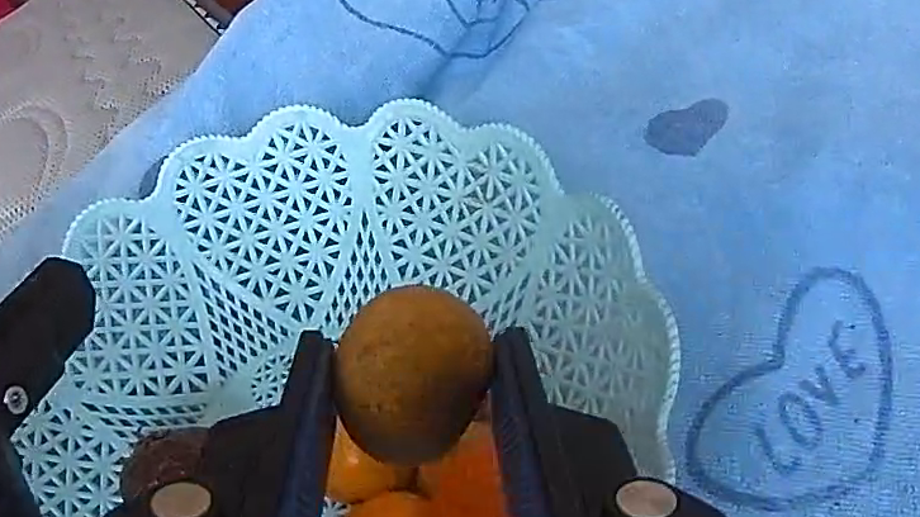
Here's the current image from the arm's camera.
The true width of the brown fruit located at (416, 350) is 2cm.
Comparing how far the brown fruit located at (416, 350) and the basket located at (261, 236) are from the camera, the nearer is the brown fruit.
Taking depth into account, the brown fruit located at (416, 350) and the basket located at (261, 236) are 17cm apart.
